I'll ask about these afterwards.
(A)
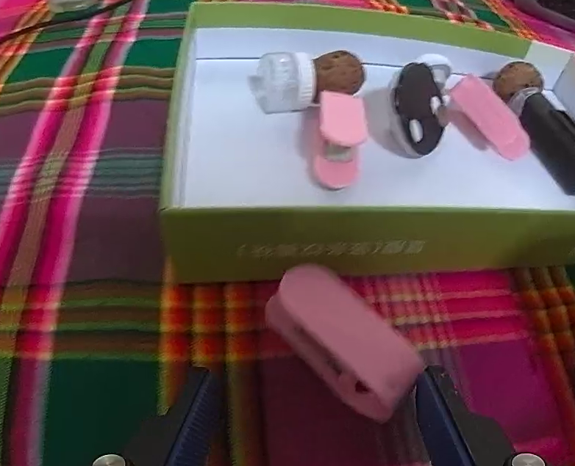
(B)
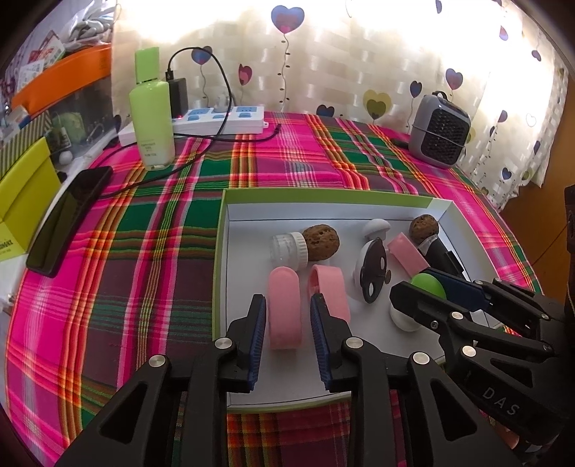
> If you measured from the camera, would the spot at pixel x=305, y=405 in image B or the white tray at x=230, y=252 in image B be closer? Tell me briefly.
The spot at pixel x=305, y=405 in image B is nearer the lens.
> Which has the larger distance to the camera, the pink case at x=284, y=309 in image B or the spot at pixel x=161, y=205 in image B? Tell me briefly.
The spot at pixel x=161, y=205 in image B, I'd say.
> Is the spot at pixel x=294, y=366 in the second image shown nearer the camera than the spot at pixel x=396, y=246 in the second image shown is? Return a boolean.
true
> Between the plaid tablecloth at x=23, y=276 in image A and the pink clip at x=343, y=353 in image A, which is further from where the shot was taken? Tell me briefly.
Farther: the plaid tablecloth
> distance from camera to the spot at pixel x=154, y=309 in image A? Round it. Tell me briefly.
Its depth is about 14 cm.
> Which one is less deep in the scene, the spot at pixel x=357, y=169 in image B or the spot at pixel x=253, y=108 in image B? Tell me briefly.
Looks like the spot at pixel x=357, y=169 in image B.
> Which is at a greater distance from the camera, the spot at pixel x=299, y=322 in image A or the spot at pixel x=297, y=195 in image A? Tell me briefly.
The spot at pixel x=297, y=195 in image A is further.
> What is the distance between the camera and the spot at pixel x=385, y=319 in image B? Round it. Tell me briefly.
It's roughly 14 cm from the lens.
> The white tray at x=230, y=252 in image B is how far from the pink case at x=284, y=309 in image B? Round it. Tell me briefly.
Roughly 8 cm.
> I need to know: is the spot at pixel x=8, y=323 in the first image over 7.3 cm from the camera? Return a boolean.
true
